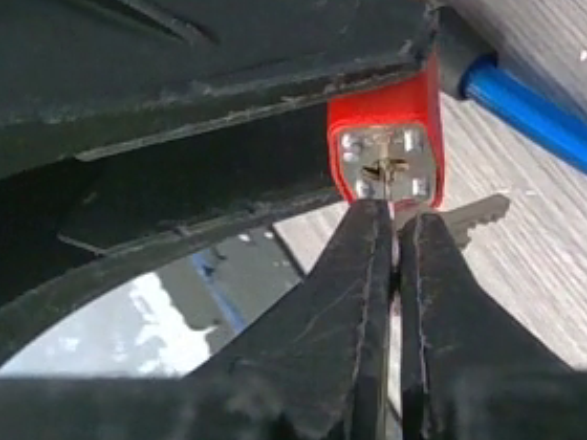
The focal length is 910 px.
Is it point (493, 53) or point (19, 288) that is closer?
point (19, 288)

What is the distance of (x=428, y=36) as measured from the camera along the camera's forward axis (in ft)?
0.474

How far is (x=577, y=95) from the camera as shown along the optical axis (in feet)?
0.828

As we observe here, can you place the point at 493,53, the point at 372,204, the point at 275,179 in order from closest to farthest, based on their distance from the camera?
the point at 372,204, the point at 275,179, the point at 493,53

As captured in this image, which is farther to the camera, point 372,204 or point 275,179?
point 275,179

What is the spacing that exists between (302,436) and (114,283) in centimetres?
15.2

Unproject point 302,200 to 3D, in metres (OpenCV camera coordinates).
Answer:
(0.002, -0.004, 0.179)

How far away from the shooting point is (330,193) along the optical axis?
0.586 feet

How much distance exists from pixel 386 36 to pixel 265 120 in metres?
0.047

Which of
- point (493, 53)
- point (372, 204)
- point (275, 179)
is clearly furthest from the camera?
point (493, 53)

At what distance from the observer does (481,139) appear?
288 millimetres

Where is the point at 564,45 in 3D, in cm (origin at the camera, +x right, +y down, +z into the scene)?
(7.8, -5.0, 25.1)

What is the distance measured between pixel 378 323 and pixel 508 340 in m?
0.015

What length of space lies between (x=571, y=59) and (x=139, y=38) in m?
0.146

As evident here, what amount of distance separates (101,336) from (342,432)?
544mm

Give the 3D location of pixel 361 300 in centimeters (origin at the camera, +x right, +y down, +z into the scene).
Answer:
(0.8, 0.9, 10.1)

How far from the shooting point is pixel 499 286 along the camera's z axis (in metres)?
0.301

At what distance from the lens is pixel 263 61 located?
0.144m

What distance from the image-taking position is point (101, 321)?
0.575m

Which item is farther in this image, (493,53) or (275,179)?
(493,53)

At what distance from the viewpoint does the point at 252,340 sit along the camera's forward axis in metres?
0.093

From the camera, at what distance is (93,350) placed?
595 millimetres

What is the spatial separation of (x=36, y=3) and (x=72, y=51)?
12 millimetres
